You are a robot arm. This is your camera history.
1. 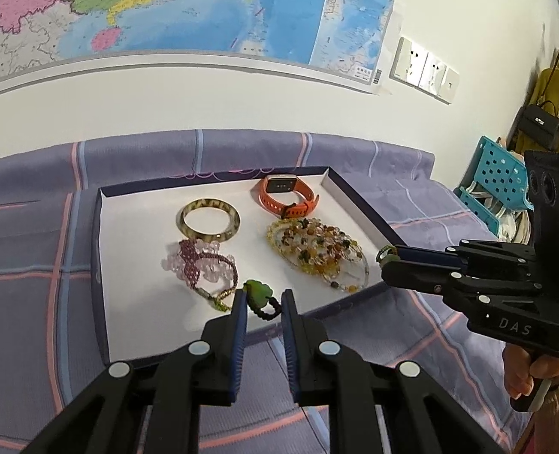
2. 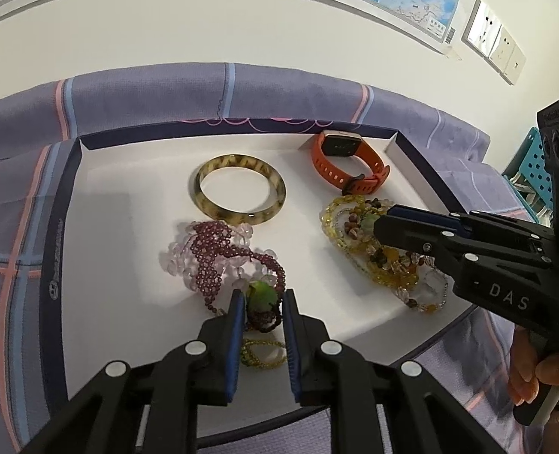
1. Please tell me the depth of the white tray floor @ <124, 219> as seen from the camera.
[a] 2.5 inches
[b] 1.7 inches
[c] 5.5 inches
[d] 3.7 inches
c
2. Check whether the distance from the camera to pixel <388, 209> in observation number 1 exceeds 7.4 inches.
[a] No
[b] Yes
b
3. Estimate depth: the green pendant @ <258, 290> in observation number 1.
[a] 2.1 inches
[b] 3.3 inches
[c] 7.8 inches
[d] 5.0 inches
d
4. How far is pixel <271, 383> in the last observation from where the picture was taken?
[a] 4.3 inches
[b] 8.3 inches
a
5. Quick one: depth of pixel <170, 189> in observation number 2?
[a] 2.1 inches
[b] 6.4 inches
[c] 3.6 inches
b
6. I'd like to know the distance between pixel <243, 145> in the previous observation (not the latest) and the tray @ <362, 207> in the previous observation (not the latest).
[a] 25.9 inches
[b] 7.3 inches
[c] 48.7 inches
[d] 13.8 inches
b
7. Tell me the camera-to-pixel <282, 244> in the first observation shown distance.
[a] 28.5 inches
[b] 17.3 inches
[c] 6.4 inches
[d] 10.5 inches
d
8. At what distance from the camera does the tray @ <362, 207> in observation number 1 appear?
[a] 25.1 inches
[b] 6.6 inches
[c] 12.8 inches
c
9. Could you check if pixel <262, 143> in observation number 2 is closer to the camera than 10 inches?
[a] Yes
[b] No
a
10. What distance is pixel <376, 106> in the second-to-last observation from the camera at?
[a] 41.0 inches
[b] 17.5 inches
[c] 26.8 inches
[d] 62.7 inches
b
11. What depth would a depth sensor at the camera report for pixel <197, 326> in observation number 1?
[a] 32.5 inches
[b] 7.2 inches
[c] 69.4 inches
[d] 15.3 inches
b
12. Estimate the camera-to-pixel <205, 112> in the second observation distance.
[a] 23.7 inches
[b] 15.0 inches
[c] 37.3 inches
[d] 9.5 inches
d
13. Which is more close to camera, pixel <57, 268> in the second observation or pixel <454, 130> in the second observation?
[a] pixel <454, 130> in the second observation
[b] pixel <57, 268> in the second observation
b
